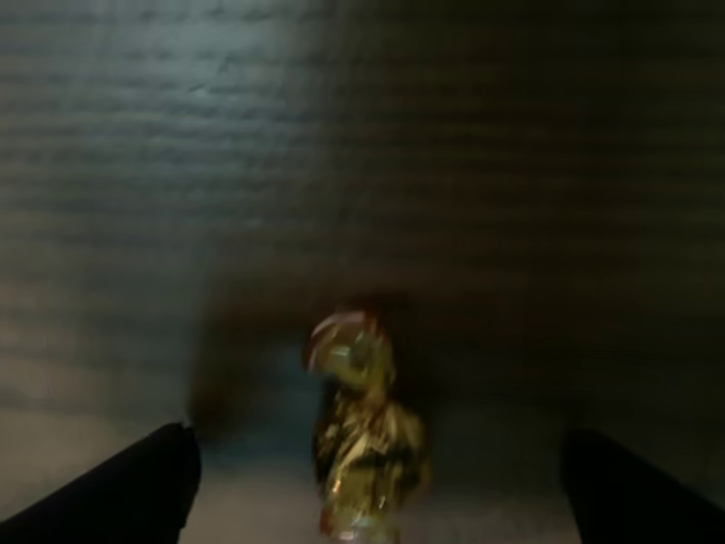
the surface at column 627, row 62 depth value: 6.7 centimetres.
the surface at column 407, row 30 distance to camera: 6.8 centimetres.
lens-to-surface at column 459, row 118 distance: 7.2 centimetres.
